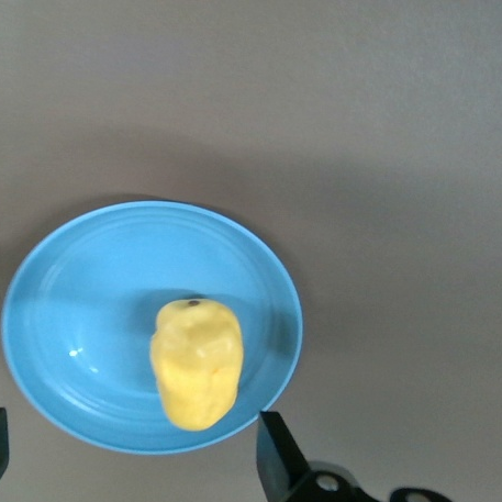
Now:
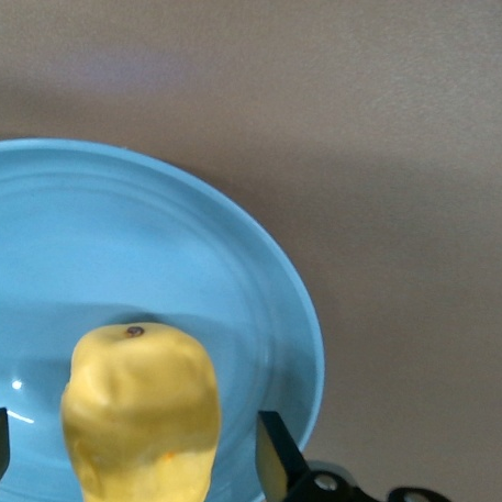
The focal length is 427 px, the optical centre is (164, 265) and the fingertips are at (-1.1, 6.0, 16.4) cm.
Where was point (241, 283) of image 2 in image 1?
[252, 275]
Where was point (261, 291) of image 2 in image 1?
[265, 279]
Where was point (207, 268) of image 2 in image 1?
[231, 266]
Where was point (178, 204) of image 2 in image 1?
[215, 230]
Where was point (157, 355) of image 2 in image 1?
[208, 315]
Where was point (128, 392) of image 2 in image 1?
[194, 335]
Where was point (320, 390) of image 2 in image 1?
[300, 336]
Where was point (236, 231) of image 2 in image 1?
[249, 245]
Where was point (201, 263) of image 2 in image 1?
[228, 263]
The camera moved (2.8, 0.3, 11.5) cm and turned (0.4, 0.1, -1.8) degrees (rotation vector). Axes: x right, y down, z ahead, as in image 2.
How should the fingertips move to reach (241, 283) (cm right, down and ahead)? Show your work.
Match in image 1: (252, 275)
Lens distortion: small, but the point shifts too little to triangulate reliably
Depth ≈ 16.3 cm
Right of the camera = (x - centre x) * depth / focal length = (241 - 164) * 16.3 / 427 = 2.9 cm
Down from the camera = (y - centre y) * depth / focal length = (283 - 265) * 16.3 / 427 = 0.7 cm
Offset = (right, down, depth) - fingertips = (2.9, 0.7, 16.3) - (-1.1, 6.0, 16.4) = (4.0, -5.3, -0.1) cm
Is that point where the fingertips would close? no
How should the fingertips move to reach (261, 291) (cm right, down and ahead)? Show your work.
Match in image 1: (265, 279)
Lens distortion: small
Without the rotation = (265, 279) rotated by (-0.4, -0.1, 1.8) degrees = (264, 285)
Disparity in y = 285 - 291 = -6 px, too small to triangulate
Depth ≈ 16.3 cm
Right of the camera = (x - centre x) * depth / focal length = (261 - 164) * 16.3 / 427 = 3.7 cm
Down from the camera = (y - centre y) * depth / focal length = (291 - 265) * 16.3 / 427 = 1.0 cm
Offset = (right, down, depth) - fingertips = (3.7, 1.0, 16.3) - (-1.1, 6.0, 16.4) = (4.8, -5.0, -0.1) cm
Is that point where the fingertips would close? no
